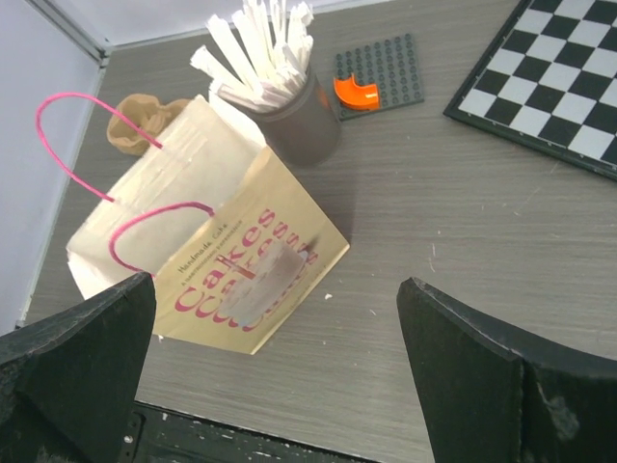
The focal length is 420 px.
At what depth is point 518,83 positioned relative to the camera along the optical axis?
574 mm

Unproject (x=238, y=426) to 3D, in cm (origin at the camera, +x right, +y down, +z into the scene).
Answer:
(-9.6, 26.8, 56.3)

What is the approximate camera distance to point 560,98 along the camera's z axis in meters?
0.55

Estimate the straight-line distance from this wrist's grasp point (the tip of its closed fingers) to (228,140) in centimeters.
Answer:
33.8

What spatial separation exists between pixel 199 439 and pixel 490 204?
0.51 meters

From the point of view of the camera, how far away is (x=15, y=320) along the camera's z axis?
2.663 ft

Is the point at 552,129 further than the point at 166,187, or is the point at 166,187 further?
the point at 552,129

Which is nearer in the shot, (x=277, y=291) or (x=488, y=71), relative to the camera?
(x=277, y=291)

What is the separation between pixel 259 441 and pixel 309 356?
13.0cm

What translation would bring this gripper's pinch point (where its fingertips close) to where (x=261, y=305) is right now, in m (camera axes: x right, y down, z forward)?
(-0.046, 0.070, 0.359)

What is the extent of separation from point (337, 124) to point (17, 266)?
2.298 feet

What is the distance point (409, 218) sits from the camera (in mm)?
583

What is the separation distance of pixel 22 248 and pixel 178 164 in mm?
601

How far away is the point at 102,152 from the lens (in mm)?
831

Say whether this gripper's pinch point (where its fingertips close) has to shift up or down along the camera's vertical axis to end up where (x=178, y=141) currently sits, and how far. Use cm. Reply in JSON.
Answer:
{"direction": "up", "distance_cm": 11.4}

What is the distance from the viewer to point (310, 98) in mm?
542

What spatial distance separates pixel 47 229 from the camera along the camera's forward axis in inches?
33.54

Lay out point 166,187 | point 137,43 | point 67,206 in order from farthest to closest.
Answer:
point 137,43, point 67,206, point 166,187

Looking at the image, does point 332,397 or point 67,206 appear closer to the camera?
point 332,397

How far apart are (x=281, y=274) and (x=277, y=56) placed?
0.833ft

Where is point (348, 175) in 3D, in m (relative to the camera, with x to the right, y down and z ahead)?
(0.059, -0.085, 0.635)

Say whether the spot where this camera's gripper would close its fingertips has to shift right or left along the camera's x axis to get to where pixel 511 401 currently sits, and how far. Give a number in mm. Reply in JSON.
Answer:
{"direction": "right", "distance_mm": 50}

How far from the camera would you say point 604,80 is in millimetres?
539

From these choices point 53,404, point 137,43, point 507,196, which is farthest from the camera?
point 137,43

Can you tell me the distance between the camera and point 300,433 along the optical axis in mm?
535

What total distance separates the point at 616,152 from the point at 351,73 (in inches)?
14.83

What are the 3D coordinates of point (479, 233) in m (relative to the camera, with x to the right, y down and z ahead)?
(0.218, 0.003, 0.547)
